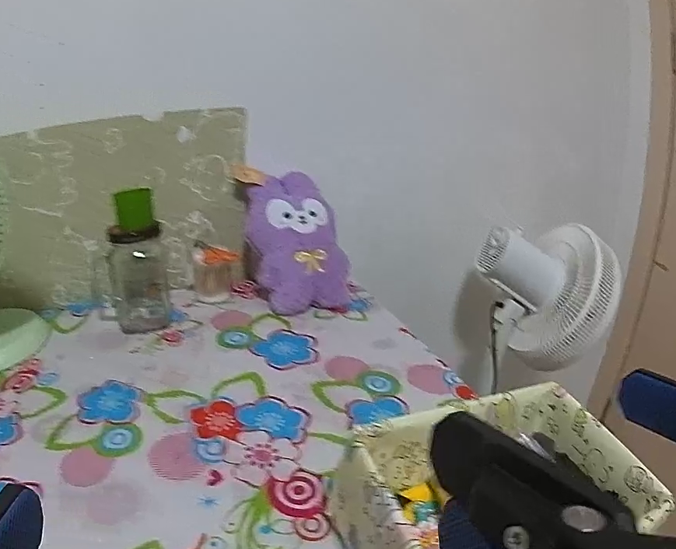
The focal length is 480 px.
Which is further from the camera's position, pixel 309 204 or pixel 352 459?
pixel 309 204

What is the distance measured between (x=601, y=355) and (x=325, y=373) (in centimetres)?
109.9

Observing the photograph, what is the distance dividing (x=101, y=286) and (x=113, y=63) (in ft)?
1.144

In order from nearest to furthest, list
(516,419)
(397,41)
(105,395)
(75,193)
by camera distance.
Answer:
(516,419) < (105,395) < (75,193) < (397,41)

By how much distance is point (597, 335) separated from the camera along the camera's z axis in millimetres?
734

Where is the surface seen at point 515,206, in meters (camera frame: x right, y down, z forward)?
(0.384, -0.154, 0.978)

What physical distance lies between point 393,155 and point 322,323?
34.9cm

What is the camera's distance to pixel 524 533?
69 mm

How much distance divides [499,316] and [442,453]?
78.8 centimetres

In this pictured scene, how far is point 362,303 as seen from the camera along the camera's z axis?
713 millimetres

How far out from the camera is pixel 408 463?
1.044ft

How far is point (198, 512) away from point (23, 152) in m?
0.559

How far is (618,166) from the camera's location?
3.565 ft

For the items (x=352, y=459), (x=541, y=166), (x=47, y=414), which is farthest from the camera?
(x=541, y=166)

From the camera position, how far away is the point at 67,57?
21.76 inches

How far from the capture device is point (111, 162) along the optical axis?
632mm

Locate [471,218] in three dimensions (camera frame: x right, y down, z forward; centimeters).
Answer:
(26.9, -11.6, 93.9)

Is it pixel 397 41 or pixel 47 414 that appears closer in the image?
pixel 47 414

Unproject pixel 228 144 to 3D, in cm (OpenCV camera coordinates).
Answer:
(-15.9, -20.2, 70.0)

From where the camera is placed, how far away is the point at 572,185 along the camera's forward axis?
1033mm

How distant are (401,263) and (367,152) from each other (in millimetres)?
222

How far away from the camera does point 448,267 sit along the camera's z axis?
95.5 centimetres

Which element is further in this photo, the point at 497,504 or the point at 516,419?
the point at 516,419
